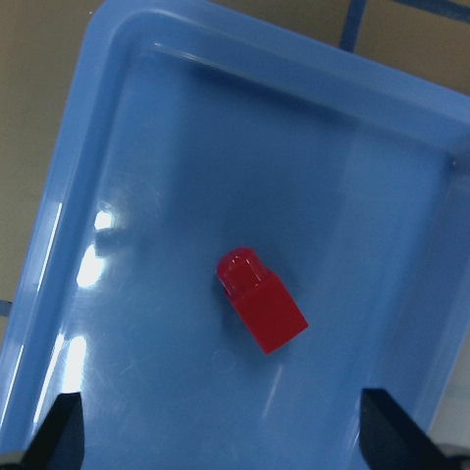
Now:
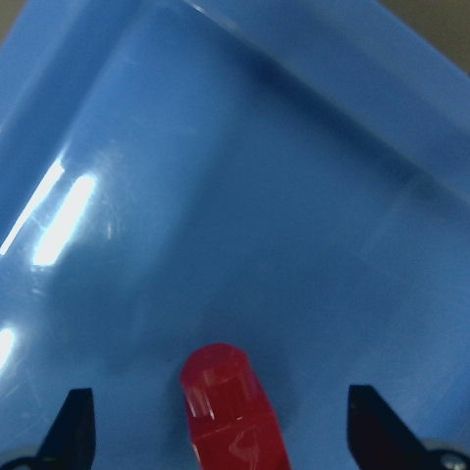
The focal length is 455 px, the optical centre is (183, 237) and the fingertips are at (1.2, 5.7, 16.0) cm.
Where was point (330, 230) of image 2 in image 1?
[284, 163]
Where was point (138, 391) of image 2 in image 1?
[193, 296]
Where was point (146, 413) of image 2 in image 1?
[202, 309]
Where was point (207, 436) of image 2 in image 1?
[240, 300]
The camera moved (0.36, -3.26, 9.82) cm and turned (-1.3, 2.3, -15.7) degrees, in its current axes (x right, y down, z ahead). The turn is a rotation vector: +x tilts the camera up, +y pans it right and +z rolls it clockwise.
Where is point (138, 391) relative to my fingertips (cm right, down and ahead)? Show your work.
Match in image 1: (193, 296)
Lens distortion: small
With the camera's turn undone = (193, 296) rotated by (1.3, -2.3, 15.7) degrees = (160, 284)
Parallax in y = 284 - 391 = -107 px
Pixels from centre = 284 - 237 = 47 px
Depth = (focal length · move down - pixels from centre · move ahead) / parallax = (455 · (-3.26) - 47 · 9.82) / (-107) = (-1483.3 - 461.54) / (-107) = -1944.84 / (-107) = 18.2 cm
Right of the camera = (x - centre x) · depth / focal length = (138 - 183) · 18.2 / 455 = -1.8 cm
Down from the camera = (y - centre y) · depth / focal length = (391 - 237) · 18.2 / 455 = 6.2 cm
Offset = (right, down, depth) - fingertips = (-1.8, 6.2, 18.2) - (1.2, 5.7, 16.0) = (-3.0, 0.5, 2.2) cm
Would closing now pinch that exact spot? no
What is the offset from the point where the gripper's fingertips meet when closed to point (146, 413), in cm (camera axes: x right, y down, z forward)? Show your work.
Match in image 1: (202, 309)
Lens distortion: small
With the camera's turn undone = (202, 309) rotated by (1.3, -2.3, 15.7) degrees = (165, 299)
Parallax in y = 299 - 413 = -114 px
Pixels from centre = 299 - 237 = 62 px
Depth = (focal length · move down - pixels from centre · move ahead) / parallax = (455 · (-3.26) - 62 · 9.82) / (-114) = (-1483.3 - 608.84) / (-114) = -2092.14 / (-114) = 18.4 cm
Right of the camera = (x - centre x) · depth / focal length = (146 - 183) · 18.4 / 455 = -1.5 cm
Down from the camera = (y - centre y) · depth / focal length = (413 - 237) · 18.4 / 455 = 7.1 cm
Offset = (right, down, depth) - fingertips = (-1.5, 7.1, 18.4) - (1.2, 5.7, 16.0) = (-2.7, 1.4, 2.4) cm
Would closing now pinch that exact spot? no
